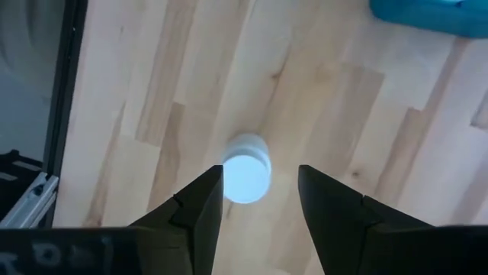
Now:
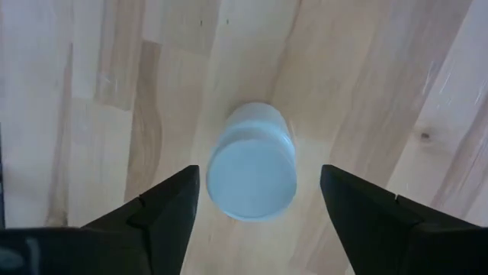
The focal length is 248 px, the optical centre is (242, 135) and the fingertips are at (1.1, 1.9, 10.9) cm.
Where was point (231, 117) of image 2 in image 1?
[231, 142]
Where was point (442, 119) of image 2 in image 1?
[366, 164]
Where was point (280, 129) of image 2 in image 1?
[265, 154]
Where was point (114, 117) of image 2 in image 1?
[147, 149]
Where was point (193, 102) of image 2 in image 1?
[203, 142]
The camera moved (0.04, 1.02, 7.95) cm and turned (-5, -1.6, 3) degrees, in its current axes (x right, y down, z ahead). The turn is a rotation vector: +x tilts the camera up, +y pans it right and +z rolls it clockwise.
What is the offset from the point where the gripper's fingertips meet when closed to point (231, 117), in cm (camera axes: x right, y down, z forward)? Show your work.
Same point in image 1: (231, 142)
Lens distortion: small
With the camera's turn undone = (231, 142) rotated by (5, 1.6, -3) degrees = (238, 121)
Disparity in x = 238 - 231 = 7 px, too small to triangulate
Depth ≈ 14.6 cm
Right of the camera = (x - centre x) × depth / focal length = (231 - 242) × 14.6 / 248 = -0.6 cm
Down from the camera = (y - centre y) × depth / focal length = (117 - 135) × 14.6 / 248 = -1.1 cm
From the fingertips = (right, down, depth) - fingertips = (-0.6, -1.1, 14.6) - (1.1, 1.9, 10.9) = (-1.7, -3.0, 3.7) cm
Between the fingers? no
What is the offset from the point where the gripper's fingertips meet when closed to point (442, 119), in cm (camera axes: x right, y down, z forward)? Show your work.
Same point in image 1: (366, 164)
Lens distortion: small
With the camera's turn undone = (366, 164) rotated by (5, 1.6, -3) degrees = (375, 136)
Disparity in x = 375 - 442 = -67 px
Pixels from centre = 375 - 242 = 133 px
Depth = (focal length × move right - pixels from centre × move ahead) / disparity = (248 × 0.04 - 133 × 7.95) / (-67) = (9.92 - 1057.35) / (-67) = -1047.43 / (-67) = 15.6 cm
Right of the camera = (x - centre x) × depth / focal length = (442 - 242) × 15.6 / 248 = 12.6 cm
Down from the camera = (y - centre y) × depth / focal length = (119 - 135) × 15.6 / 248 = -1.0 cm
From the fingertips = (right, down, depth) - fingertips = (12.6, -1.0, 15.6) - (1.1, 1.9, 10.9) = (11.5, -2.9, 4.7) cm
Between the fingers? no
